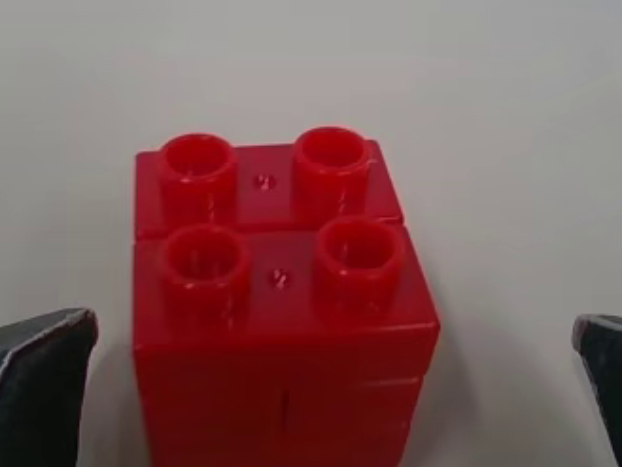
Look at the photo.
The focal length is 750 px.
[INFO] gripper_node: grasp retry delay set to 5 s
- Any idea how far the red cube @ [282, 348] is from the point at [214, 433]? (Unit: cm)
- about 1.5 cm
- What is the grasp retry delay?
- 5 s
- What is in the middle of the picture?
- stacked toy building bricks
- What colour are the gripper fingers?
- The gripper fingers are black.
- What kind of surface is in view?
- a plain, pale surface
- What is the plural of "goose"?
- geese
